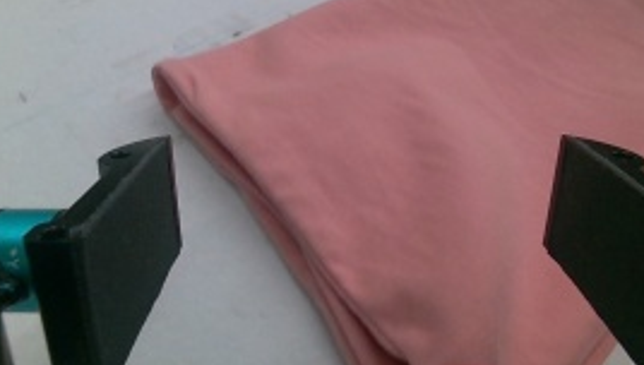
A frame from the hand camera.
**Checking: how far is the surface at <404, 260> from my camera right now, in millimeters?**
around 167 mm

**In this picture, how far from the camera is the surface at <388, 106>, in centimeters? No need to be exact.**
around 21 cm

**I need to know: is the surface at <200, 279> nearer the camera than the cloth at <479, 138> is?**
yes

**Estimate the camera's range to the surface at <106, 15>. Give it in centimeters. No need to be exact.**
around 24 cm

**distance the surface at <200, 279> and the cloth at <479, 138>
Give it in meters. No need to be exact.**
around 0.12 m

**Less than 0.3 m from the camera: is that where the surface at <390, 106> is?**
yes

